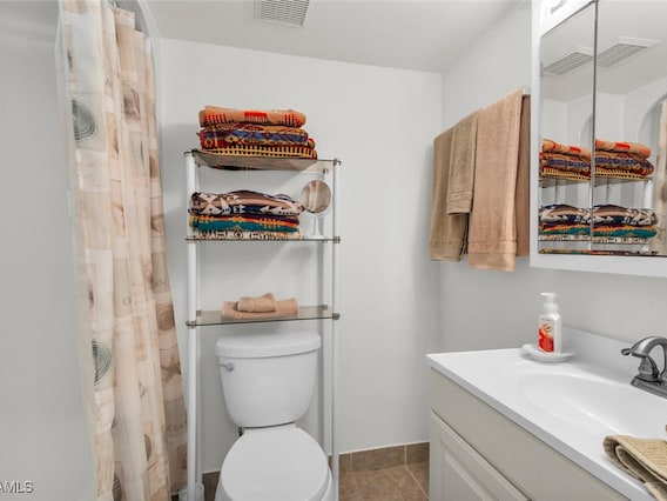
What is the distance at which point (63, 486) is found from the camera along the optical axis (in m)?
1.07

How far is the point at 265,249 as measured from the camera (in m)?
1.88

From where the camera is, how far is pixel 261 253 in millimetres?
1876

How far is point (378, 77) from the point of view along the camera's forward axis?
6.69ft

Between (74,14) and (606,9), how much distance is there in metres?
1.45

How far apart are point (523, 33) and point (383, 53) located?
64 cm

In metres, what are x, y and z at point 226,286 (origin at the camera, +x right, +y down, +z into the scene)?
(-0.52, 0.17, 1.84)

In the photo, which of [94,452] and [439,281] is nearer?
[94,452]

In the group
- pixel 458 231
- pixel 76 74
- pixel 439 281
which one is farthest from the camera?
pixel 439 281

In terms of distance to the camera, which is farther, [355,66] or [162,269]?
[355,66]

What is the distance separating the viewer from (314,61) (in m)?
1.95

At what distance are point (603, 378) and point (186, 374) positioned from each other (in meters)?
1.66

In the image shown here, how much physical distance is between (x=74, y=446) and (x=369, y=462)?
1457 mm

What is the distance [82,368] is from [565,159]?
1551 mm

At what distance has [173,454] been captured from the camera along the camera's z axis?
5.27 feet

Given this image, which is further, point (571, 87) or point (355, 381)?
point (355, 381)

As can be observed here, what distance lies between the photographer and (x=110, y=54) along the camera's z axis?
106 cm

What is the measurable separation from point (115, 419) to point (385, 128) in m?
1.75

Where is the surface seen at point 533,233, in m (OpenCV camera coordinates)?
(0.72, -0.06, 1.39)

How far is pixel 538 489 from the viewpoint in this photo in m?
0.82

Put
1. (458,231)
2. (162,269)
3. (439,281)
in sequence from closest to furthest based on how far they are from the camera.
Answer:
1. (162,269)
2. (458,231)
3. (439,281)

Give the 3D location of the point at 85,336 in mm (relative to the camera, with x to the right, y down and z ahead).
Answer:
(-613, 213, 929)

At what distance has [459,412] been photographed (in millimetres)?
1098
